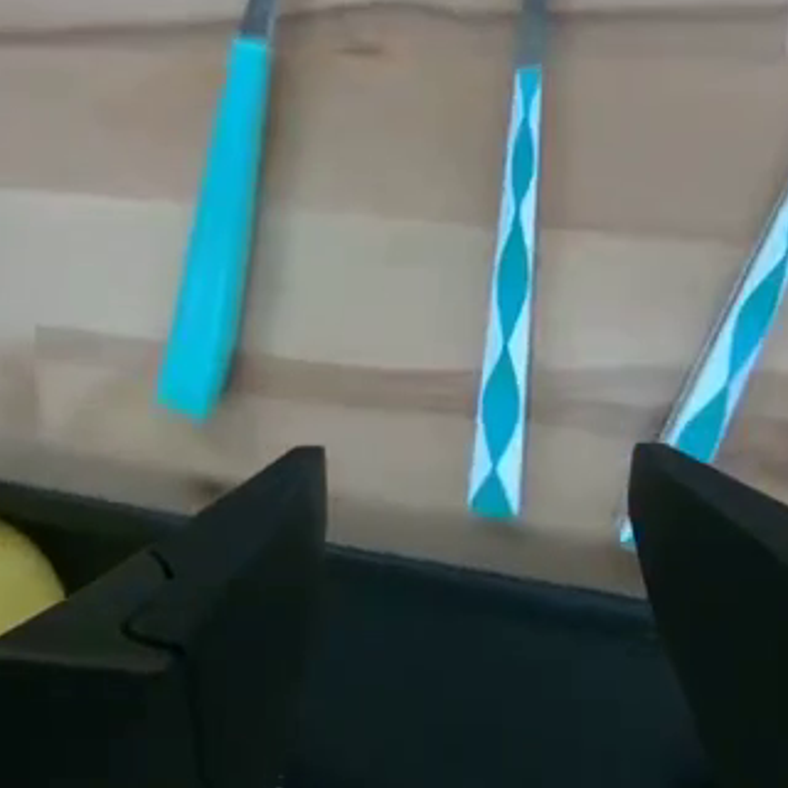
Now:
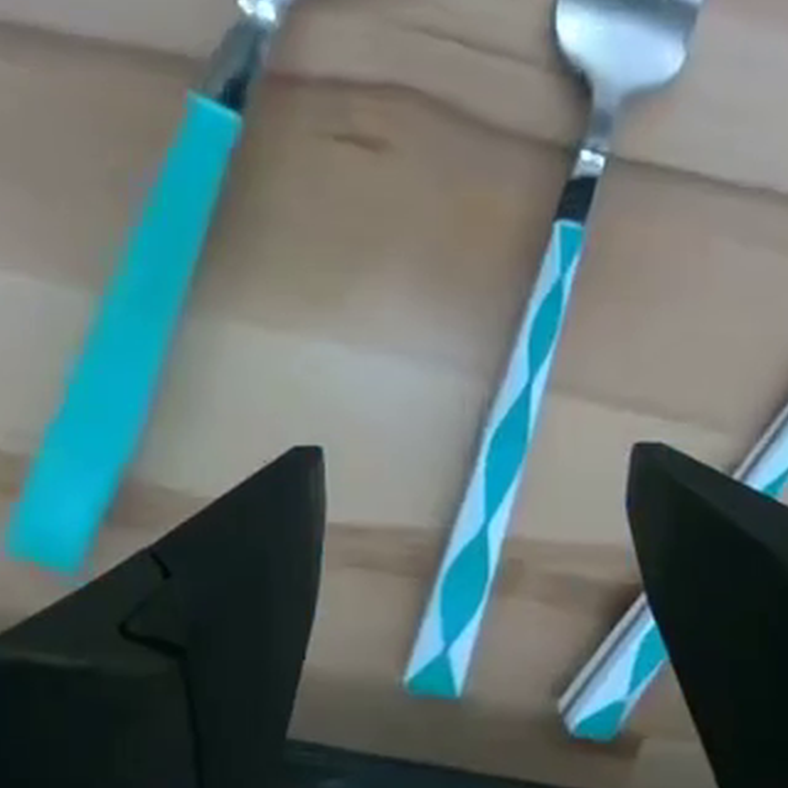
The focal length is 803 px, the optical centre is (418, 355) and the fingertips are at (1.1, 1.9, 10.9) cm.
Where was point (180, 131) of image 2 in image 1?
[229, 70]
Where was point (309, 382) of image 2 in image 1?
[357, 253]
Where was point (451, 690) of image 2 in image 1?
[509, 509]
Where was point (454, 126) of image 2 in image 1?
[428, 20]
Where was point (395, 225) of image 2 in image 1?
[398, 110]
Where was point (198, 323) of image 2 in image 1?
[277, 214]
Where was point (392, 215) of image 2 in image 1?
[395, 103]
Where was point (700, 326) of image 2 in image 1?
[672, 144]
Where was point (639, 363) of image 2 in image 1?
[620, 189]
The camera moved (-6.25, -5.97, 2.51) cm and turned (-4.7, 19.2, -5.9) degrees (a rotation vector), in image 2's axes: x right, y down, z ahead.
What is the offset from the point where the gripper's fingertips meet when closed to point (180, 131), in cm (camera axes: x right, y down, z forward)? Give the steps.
Same point in image 1: (229, 70)
Lens distortion: small
Corrected for the turn = (229, 70) rotated by (4.7, -19.2, 5.9) degrees = (-64, -94)
Shift in x = -64 - 180 = -244 px
Pixels from centre = -64 - 418 = -482 px
Depth = (focal length × move right - pixels from centre × move ahead) / shift = (803 × (-6.25) - (-482) × 2.51) / (-244) = (-5018.75 - (-1209.82)) / (-244) = -3808.93 / (-244) = 15.6 cm
Right of the camera = (x - centre x) × depth / focal length = (180 - 418) × 15.6 / 803 = -4.6 cm
Down from the camera = (y - centre y) × depth / focal length = (131 - 355) × 15.6 / 803 = -4.4 cm
From the fingertips = (right, down, depth) - fingertips = (-4.6, -4.4, 15.6) - (1.1, 1.9, 10.9) = (-5.7, -6.3, 4.7) cm
Between the fingers? no
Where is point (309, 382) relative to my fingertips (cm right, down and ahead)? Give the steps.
Same point in image 1: (357, 253)
Lens distortion: small
Corrected for the turn = (357, 253) rotated by (4.7, -19.2, 5.9) degrees = (81, 152)
Shift in y = 152 - 382 = -230 px
Pixels from centre = 152 - 355 = -203 px
Depth = (focal length × move down - pixels from centre × move ahead) / shift = (803 × (-5.97) - (-203) × 2.51) / (-230) = (-4793.91 - (-509.53)) / (-230) = -4284.38 / (-230) = 18.6 cm
Right of the camera = (x - centre x) × depth / focal length = (309 - 418) × 18.6 / 803 = -2.5 cm
Down from the camera = (y - centre y) × depth / focal length = (382 - 355) × 18.6 / 803 = 0.6 cm
From the fingertips = (right, down, depth) - fingertips = (-2.5, 0.6, 18.6) - (1.1, 1.9, 10.9) = (-3.6, -1.3, 7.7) cm
Between the fingers? no
